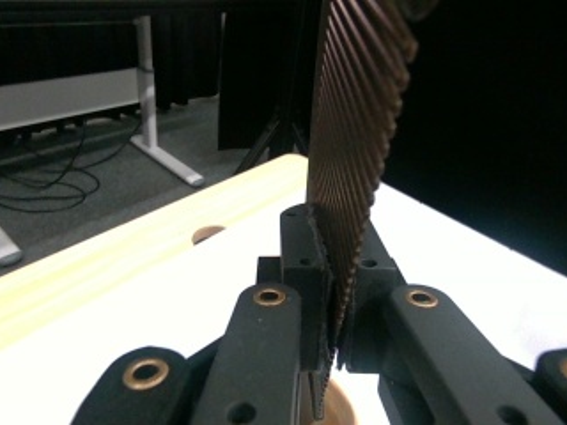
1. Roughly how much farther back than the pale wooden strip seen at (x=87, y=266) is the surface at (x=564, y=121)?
0.457 m.
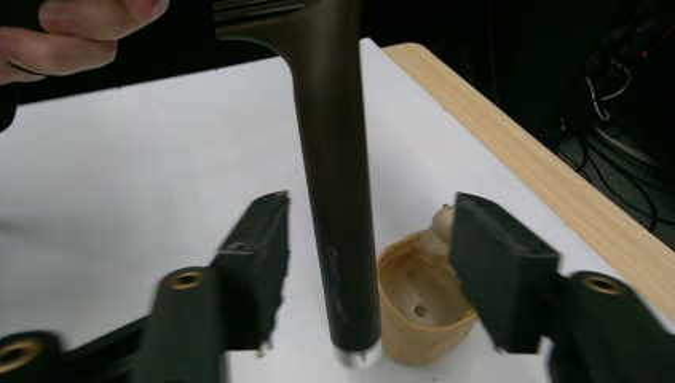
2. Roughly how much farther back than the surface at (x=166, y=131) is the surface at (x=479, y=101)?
0.098 m.
